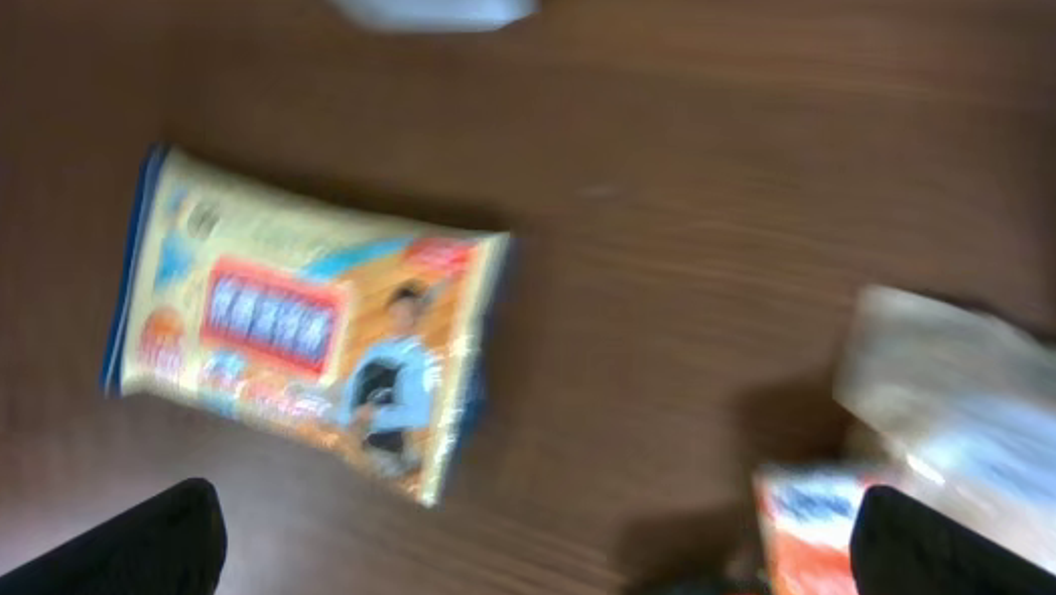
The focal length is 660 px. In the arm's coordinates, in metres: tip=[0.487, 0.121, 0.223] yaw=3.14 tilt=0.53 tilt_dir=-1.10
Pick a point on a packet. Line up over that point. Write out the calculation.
Packet: pixel (303, 305)
Going straight down, the gripper lands at: (658, 366)
Offset right in the image ≈ -0.172 m
Offset up in the image ≈ 0.028 m
Image right, in the arm's axes = (cos(yaw), sin(yaw)) = (cos(3.14), sin(3.14)) = (-1.000, 0.002)
Image up, in the arm's axes = (-sin(yaw), cos(yaw)) = (-0.002, -1.000)
Move = offset right * image right + offset up * image up = -0.172 * (-1.000, 0.002) + 0.028 * (-0.002, -1.000) = (0.172, -0.028) m
New position = tip + move = (0.487, 0.121) + (0.172, -0.028) = (0.659, 0.093) m
Length of the move = sqrt(0.172^2 + (-0.028)^2) = 0.174 m
Lined up already (within 0.02 m)? 0.174 >= 0.02, so no
